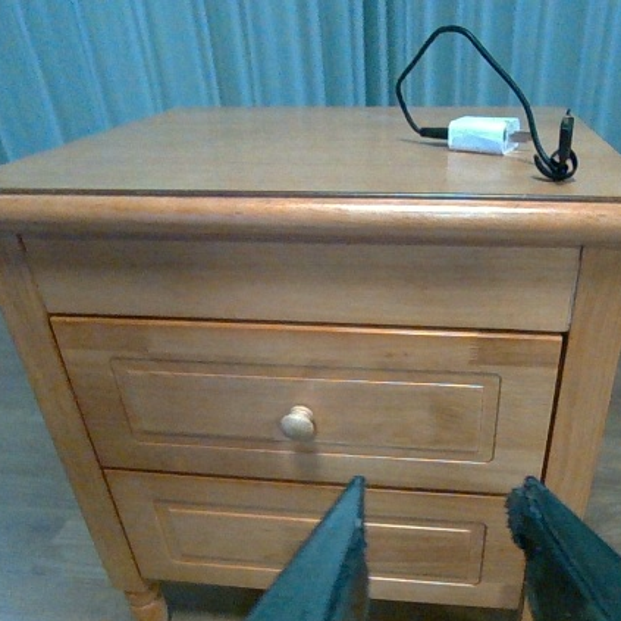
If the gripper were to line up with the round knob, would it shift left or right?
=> The lateral correction needed for the round knob is to the left.
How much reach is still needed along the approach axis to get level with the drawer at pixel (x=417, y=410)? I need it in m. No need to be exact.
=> To be level with the drawer at pixel (x=417, y=410), the gripper must still advance 0.28 meters.
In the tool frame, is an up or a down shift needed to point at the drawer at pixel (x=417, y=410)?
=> For pointing at the drawer at pixel (x=417, y=410), the required vertical shift in the end effector's frame is down.
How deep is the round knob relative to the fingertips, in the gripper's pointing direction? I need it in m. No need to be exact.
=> Measured along the approach axis, the fingertips are short of the round knob by 0.27 meters.
